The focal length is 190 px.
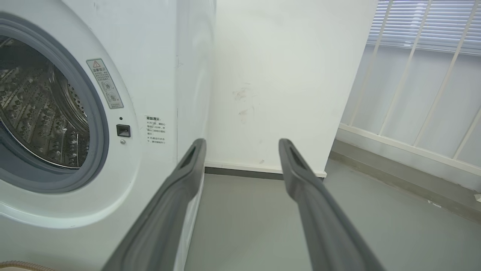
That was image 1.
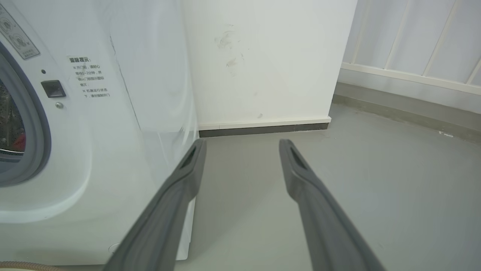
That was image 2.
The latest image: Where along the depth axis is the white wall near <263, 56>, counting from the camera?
About 32.1 inches
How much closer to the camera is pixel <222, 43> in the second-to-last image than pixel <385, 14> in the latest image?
11.2 inches
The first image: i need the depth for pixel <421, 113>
About 47.3 inches
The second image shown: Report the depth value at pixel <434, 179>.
About 28.1 inches
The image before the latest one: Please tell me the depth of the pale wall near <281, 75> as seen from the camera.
About 35.1 inches
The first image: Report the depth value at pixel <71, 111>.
About 27.8 inches
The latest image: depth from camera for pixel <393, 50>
About 46.7 inches
